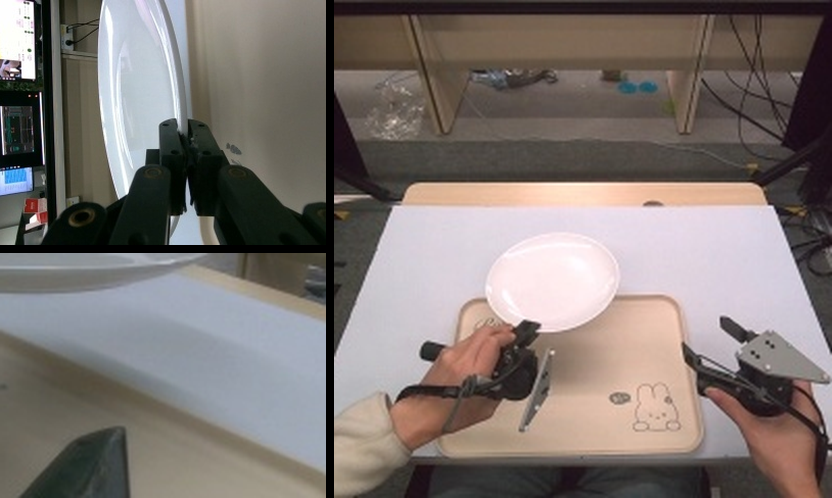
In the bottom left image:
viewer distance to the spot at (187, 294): 20.0 inches.
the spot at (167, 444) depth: 11.7 inches.
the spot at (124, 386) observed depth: 13.4 inches.
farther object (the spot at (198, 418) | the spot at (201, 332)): The spot at (201, 332).
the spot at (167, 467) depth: 11.0 inches.
